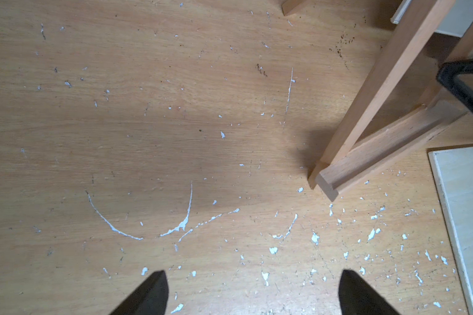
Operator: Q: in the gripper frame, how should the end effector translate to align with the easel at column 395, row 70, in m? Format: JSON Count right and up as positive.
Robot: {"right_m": 0.098, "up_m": 0.078}
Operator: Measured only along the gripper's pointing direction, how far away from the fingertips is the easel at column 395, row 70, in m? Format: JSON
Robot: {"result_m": 0.089}
